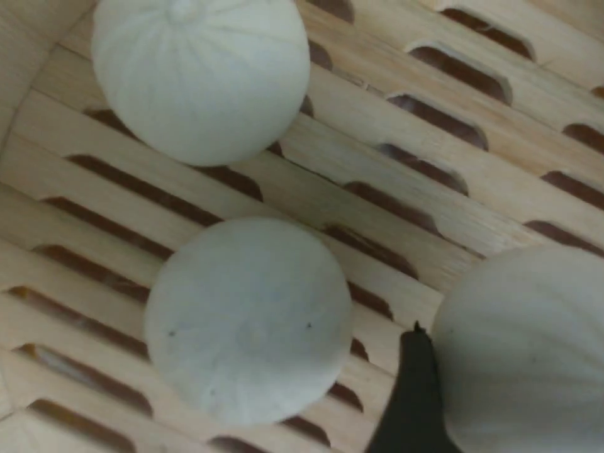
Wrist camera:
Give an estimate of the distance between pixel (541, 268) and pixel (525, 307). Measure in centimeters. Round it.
1 cm.
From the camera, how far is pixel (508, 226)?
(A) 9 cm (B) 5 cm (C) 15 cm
C
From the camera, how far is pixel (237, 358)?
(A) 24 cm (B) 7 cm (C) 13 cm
C
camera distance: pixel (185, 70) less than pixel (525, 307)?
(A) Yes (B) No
B
